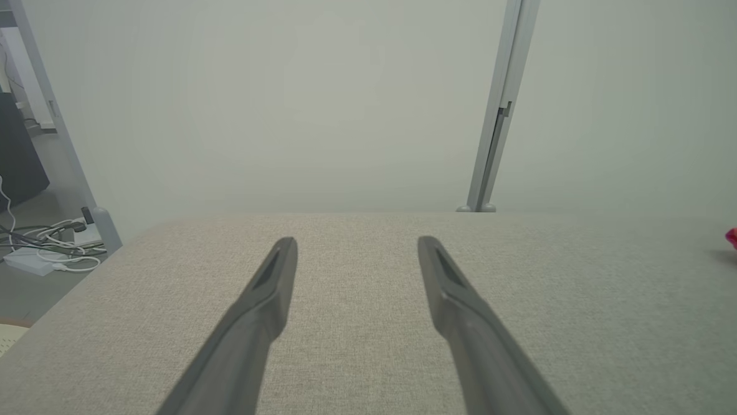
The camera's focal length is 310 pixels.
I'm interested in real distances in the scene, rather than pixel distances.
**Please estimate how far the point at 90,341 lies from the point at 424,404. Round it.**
around 0.30 metres

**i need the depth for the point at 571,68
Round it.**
around 0.70 metres

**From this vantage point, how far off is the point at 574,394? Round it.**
around 0.22 metres

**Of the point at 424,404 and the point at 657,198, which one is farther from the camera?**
the point at 657,198

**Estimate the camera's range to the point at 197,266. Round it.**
around 0.36 metres

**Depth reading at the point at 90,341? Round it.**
around 0.26 metres

